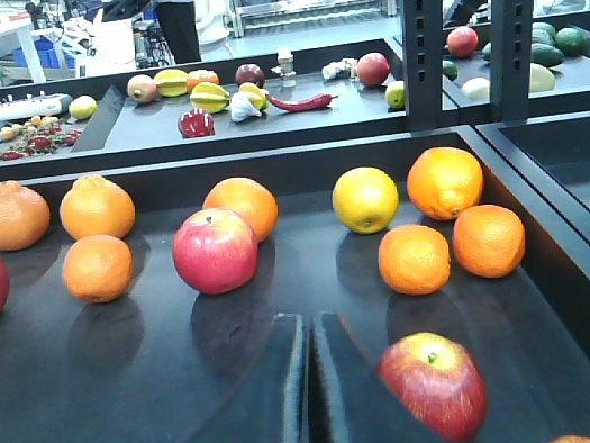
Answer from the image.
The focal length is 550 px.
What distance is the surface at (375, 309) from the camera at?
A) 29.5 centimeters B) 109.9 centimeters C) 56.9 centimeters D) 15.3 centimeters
C
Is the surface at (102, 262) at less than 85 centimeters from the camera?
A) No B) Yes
B
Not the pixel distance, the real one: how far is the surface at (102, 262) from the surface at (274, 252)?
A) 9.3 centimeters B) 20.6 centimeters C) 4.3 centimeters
B
